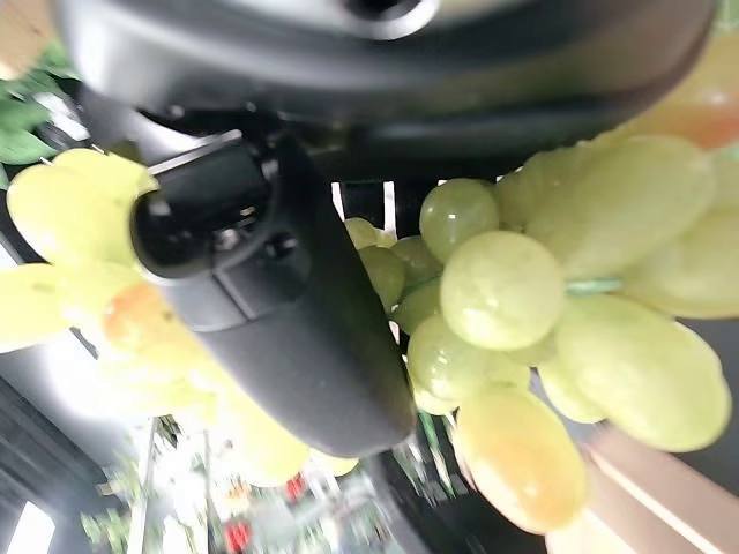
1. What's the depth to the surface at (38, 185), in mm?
approximately 87 mm
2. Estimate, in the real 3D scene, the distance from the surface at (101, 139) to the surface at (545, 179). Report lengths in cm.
approximately 10.5 cm
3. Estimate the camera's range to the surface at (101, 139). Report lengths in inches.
approximately 3.4 in
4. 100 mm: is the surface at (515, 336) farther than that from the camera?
no
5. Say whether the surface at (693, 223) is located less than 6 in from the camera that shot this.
yes
